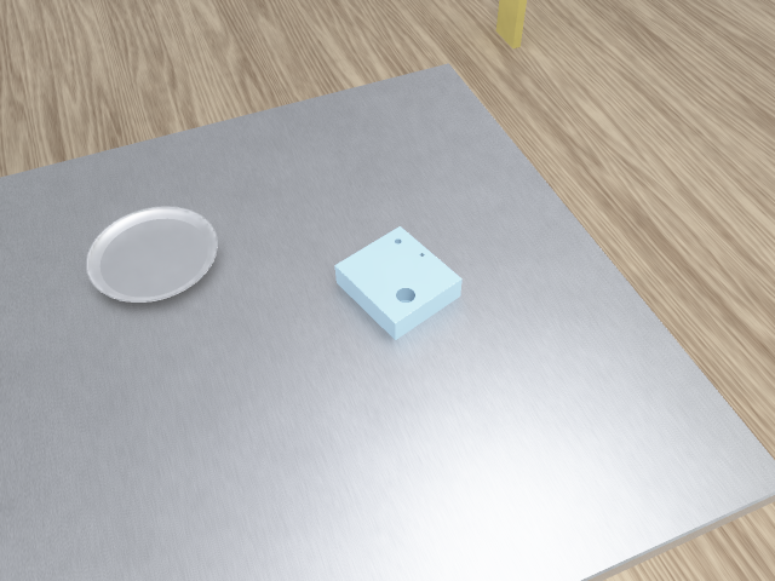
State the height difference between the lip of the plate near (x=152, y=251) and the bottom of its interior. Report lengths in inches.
0.3 in

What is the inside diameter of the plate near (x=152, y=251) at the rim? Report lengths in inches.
5.8 in

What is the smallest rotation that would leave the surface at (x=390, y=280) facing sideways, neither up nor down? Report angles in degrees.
90 deg

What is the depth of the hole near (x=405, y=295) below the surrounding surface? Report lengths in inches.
0.8 in

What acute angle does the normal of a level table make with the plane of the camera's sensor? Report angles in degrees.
50 deg

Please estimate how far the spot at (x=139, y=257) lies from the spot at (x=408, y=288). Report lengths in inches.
12.5 in

